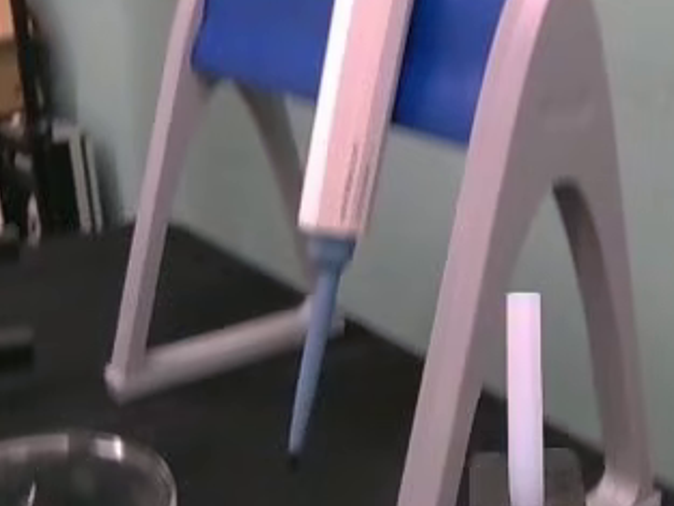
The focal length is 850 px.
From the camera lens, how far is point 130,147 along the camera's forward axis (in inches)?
65.59

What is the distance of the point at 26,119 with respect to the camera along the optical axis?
1.205 m

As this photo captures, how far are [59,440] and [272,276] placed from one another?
1.419 ft

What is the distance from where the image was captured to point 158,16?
1.434 m

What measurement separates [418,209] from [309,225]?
65.0 cm

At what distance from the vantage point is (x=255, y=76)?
1.518 feet

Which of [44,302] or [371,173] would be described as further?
[44,302]

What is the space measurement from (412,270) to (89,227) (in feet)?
3.107

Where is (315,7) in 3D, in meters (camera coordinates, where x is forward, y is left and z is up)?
(0.415, 0.011, 0.121)

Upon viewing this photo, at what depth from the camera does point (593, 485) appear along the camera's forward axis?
1.463 ft

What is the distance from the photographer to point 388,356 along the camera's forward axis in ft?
1.950

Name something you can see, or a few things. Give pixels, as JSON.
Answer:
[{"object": "rod", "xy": [524, 395]}]

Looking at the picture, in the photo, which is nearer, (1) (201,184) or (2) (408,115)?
(2) (408,115)

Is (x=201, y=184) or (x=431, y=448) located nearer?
(x=431, y=448)

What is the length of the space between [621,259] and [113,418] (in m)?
0.332

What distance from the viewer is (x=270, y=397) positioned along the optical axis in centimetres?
55.6

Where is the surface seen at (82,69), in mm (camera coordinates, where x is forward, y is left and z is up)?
(1761, 501, 369)

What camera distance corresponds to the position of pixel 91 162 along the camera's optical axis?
1.745m
